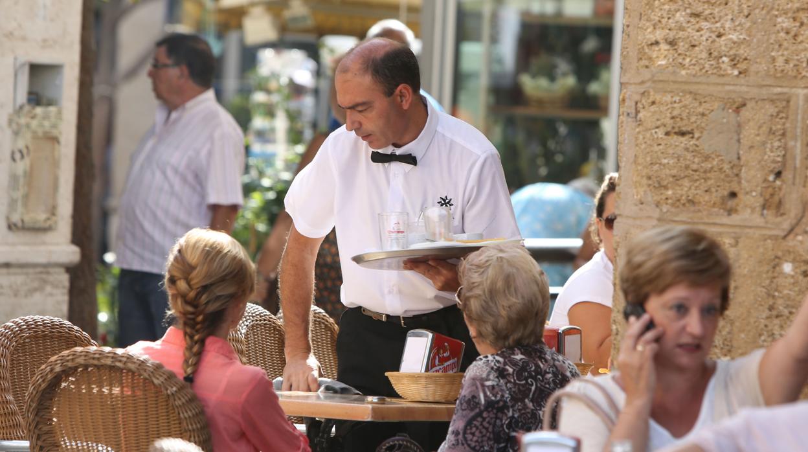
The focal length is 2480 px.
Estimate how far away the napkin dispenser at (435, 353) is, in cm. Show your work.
Edge pixels: (402, 351), (464, 351)
Real size ≈ 18.0 cm
Apparent size = 464 − 402 = 62 px
Distance from the camera = focal length × real size ÷ apparent size = 2480 × 18.0 ÷ 62 = 720.0 cm
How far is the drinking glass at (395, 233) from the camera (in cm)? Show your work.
Edge pixels: (393, 211), (393, 250)
Real size ≈ 12.1 cm
Apparent size = 250 − 211 = 39 px
Distance from the camera = focal length × real size ÷ apparent size = 2480 × 12.1 ÷ 39 = 769.4 cm
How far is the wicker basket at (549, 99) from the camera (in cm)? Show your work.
Edge pixels: (524, 98), (569, 101)
Real size ≈ 34.9 cm
Apparent size = √((569 − 524)² + (101 − 98)²) = 45 px
Distance from the camera = focal length × real size ÷ apparent size = 2480 × 34.9 ÷ 45 = 1923.4 cm
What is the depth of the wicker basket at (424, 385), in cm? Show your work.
Edge pixels: (385, 374), (463, 375)
Real size ≈ 22.4 cm
Apparent size = √((463 − 385)² + (375 − 374)²) = 78 px
Distance from the camera = focal length × real size ÷ apparent size = 2480 × 22.4 ÷ 78 = 712.2 cm
